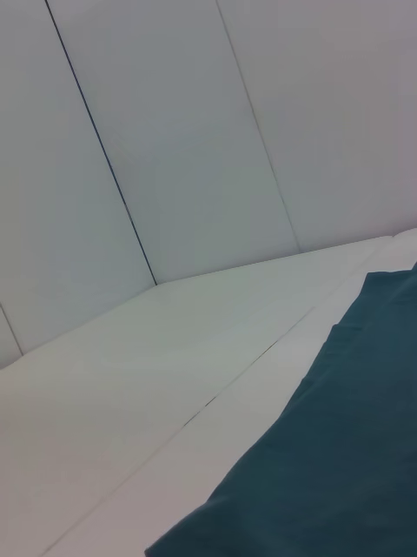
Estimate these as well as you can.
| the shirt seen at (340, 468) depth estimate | 29.6cm |
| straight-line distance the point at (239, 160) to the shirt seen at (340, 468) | 81.4cm |
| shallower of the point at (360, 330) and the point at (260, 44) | The point at (360, 330) |
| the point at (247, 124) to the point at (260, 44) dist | 13.5cm |
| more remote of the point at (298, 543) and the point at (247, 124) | The point at (247, 124) |
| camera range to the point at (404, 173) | 88.4cm |
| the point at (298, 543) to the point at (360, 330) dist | 28.7cm |
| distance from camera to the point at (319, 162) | 95.3cm |
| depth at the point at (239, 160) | 103.5cm |
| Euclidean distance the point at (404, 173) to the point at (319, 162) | 14.8cm |
